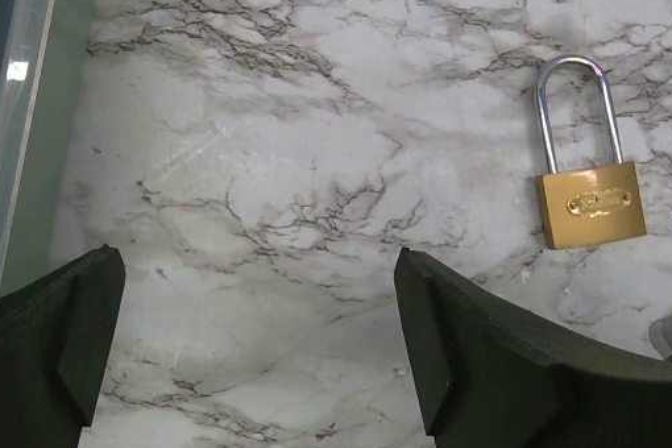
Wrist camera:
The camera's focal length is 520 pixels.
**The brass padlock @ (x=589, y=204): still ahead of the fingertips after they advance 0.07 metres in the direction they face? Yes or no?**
Yes

